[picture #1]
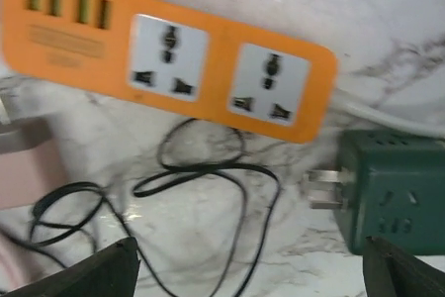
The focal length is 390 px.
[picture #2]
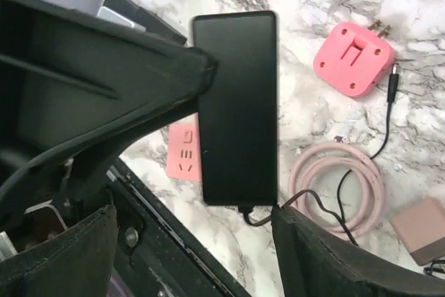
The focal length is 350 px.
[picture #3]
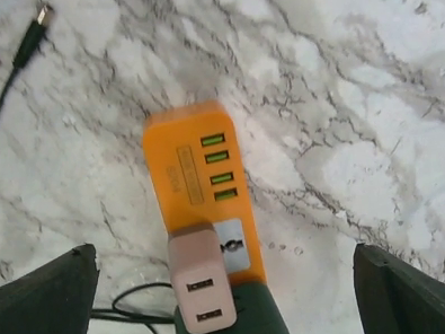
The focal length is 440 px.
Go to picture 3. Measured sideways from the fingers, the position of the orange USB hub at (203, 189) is 0.7 inches to the left.
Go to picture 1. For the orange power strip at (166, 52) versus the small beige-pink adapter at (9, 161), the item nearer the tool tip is the orange power strip.
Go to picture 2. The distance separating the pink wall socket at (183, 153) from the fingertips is 9.1 inches.
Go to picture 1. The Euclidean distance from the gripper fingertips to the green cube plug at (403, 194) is 3.2 inches.
